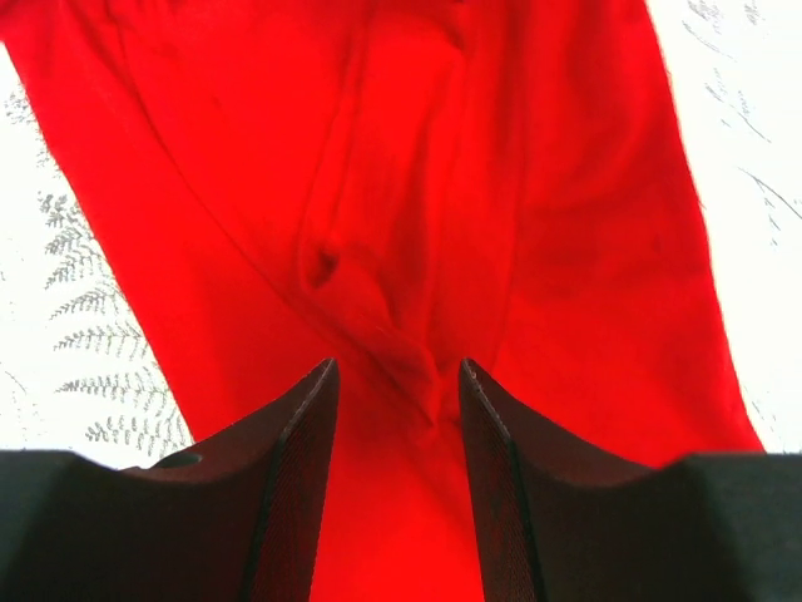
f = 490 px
Looking down the gripper's axis, how far ahead of the tips is the red cloth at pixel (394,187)? (in inches) No need to be exact. Don't use digits. Three inches.
